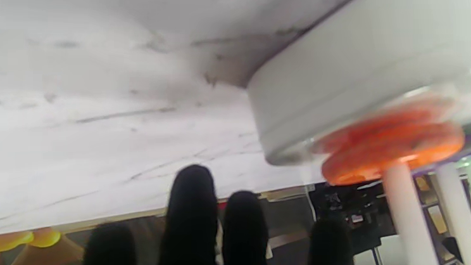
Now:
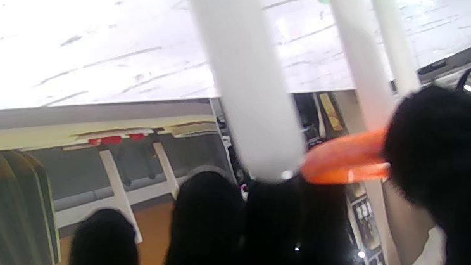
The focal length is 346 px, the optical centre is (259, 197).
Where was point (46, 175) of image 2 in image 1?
hidden
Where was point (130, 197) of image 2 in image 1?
hidden
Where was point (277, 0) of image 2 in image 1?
hidden
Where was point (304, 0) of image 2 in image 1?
hidden
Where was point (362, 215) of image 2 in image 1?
out of view
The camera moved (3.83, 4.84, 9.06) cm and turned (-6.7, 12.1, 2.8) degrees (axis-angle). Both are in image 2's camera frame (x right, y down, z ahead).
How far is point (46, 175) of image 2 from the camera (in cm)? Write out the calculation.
In image 1: hidden, so can't triangulate
Depth ≈ 57.1 cm
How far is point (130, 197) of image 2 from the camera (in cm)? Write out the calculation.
In image 1: hidden, so can't triangulate
Depth ≈ 68.6 cm
